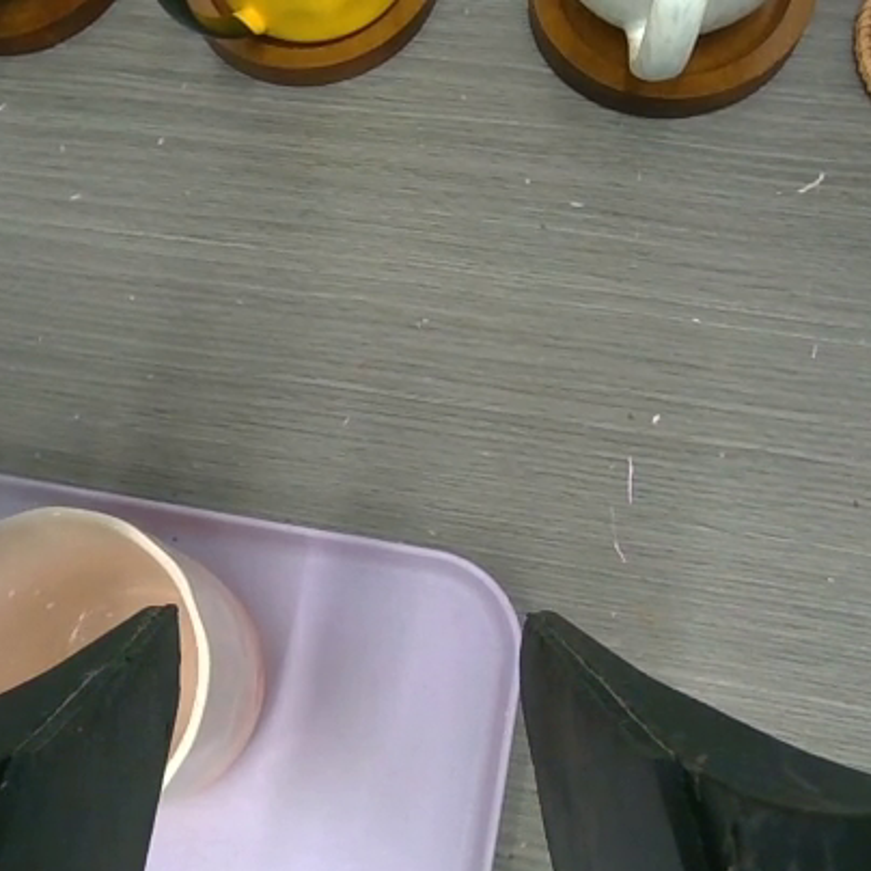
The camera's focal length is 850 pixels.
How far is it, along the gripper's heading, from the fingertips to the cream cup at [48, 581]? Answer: About 2.9 in along the axis.
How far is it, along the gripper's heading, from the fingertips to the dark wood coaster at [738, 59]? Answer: About 10.2 in along the axis.
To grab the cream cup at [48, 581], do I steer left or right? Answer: Left, I think.
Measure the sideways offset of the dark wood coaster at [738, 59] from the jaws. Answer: Maybe 5.7 in to the right.
